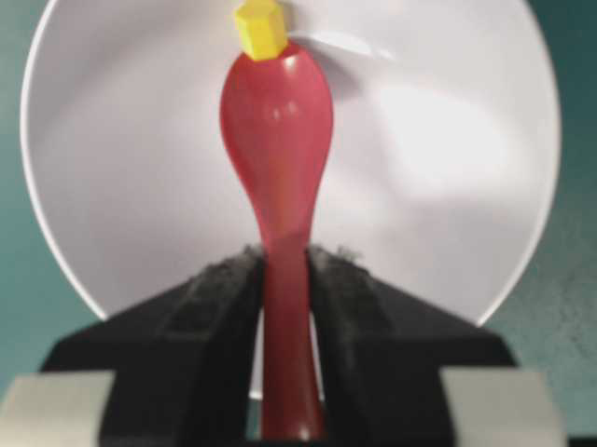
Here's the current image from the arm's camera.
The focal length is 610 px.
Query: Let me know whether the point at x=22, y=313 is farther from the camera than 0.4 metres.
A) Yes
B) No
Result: B
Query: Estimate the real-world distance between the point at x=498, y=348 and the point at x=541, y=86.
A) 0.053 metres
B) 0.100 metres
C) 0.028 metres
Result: B
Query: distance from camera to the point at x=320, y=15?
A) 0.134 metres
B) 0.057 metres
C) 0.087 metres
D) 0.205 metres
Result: D
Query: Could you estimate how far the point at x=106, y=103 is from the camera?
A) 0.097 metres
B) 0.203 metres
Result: B
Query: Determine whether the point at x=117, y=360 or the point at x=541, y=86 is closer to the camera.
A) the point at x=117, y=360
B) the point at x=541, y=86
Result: A
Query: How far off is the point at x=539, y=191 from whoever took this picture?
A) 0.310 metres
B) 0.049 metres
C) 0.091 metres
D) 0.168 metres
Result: D
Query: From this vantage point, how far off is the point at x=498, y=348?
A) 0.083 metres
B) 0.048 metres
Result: A
